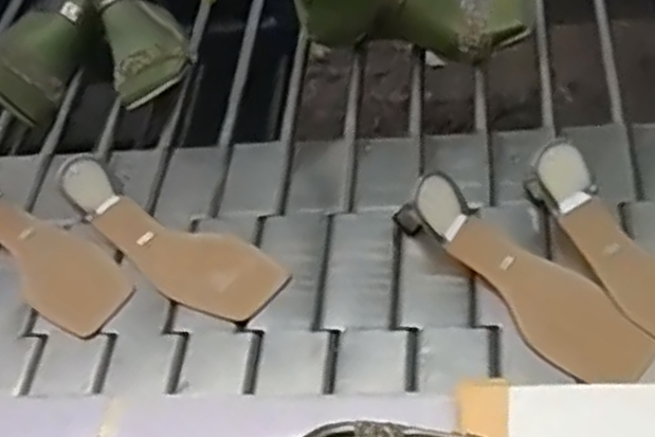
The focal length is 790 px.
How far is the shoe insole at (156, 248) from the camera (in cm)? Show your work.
Opposite edges: (58, 171), (278, 292)
True size ~ 21.8 cm
Apparent size = sqrt((278 - 58)**2 + (292 - 171)**2) = 251 px
Distance from the camera = focal length * true size / apparent size = 790 * 21.8 / 251 = 68.6 cm
